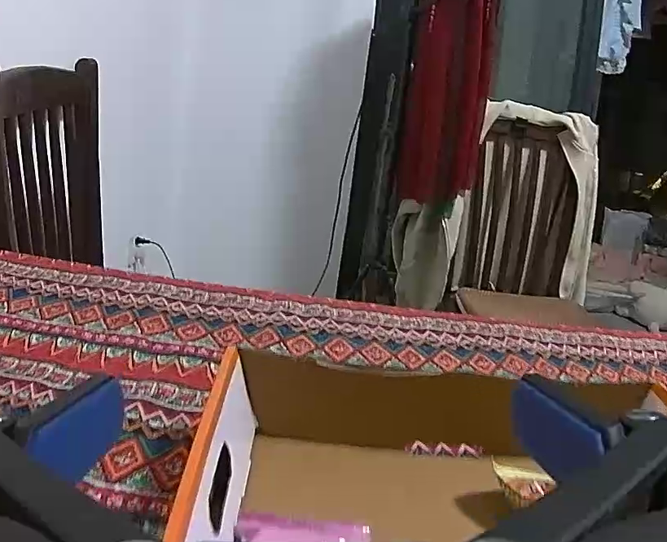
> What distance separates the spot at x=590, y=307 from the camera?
~2.85 m
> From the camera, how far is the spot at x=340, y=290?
~2.08 m
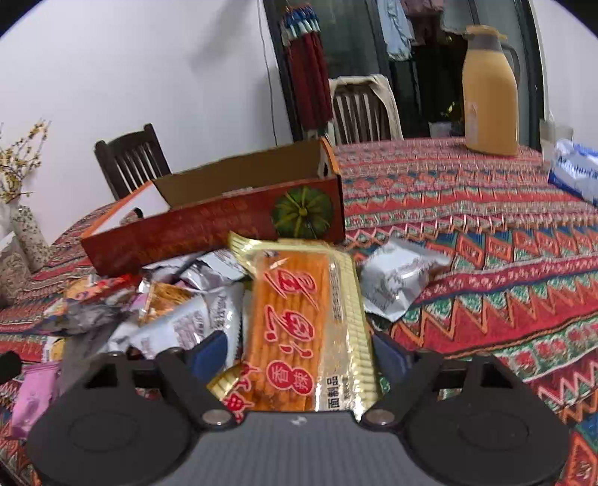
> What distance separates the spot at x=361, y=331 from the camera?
~0.14 m
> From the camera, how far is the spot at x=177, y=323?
~0.17 m
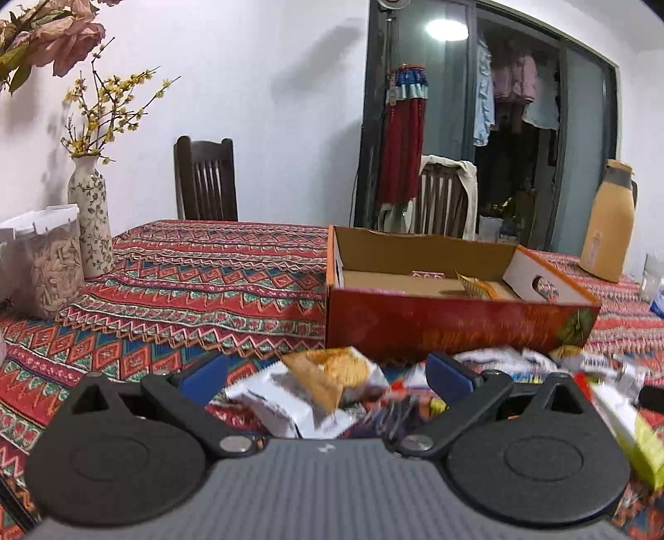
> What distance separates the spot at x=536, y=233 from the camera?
~3.15 m
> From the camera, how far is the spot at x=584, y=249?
~0.61 m
